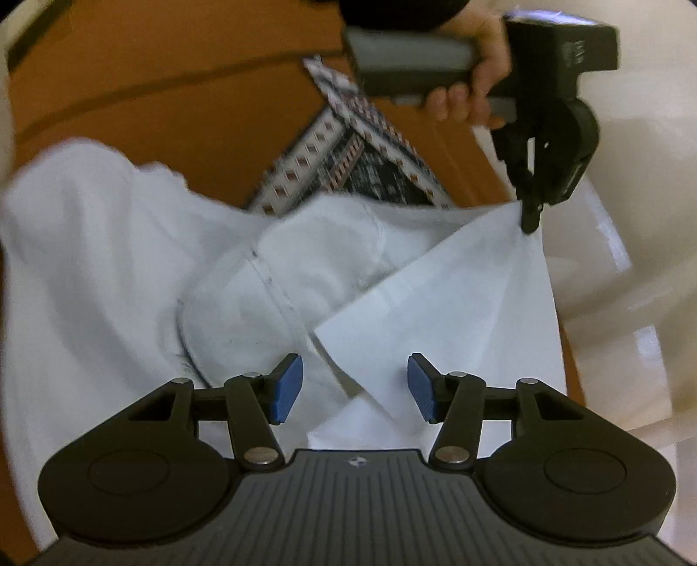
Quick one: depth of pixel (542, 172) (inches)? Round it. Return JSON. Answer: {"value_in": 8}
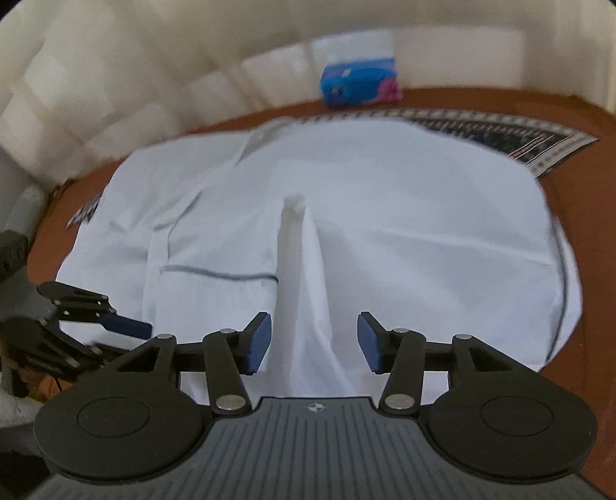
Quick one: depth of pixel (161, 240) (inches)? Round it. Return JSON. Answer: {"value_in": 14}
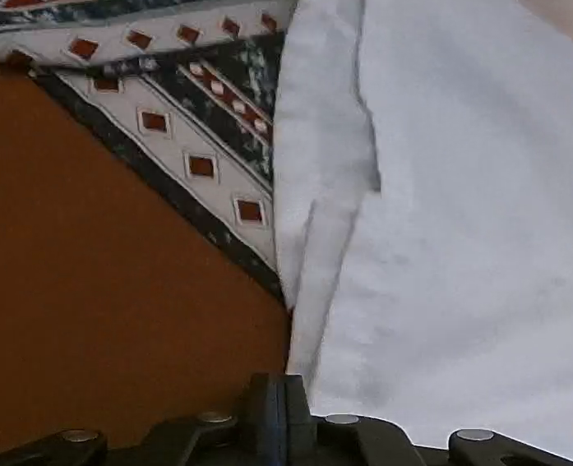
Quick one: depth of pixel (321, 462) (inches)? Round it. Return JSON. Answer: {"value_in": 4}
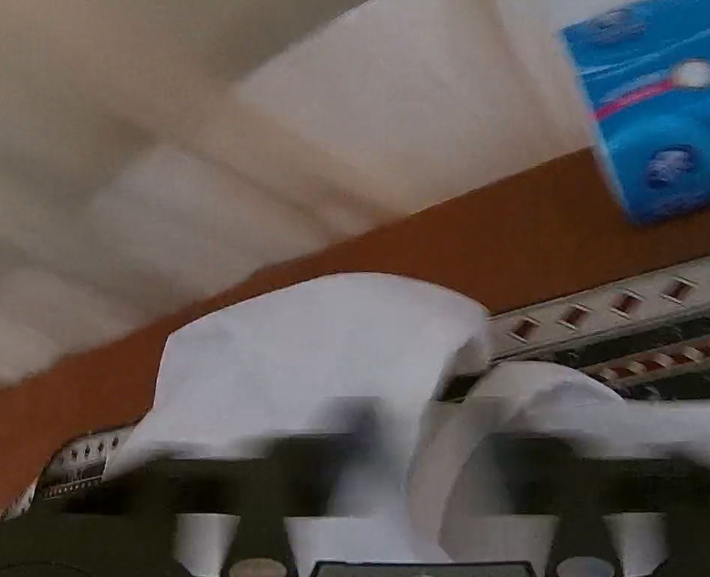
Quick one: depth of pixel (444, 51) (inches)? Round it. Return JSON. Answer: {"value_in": 9}
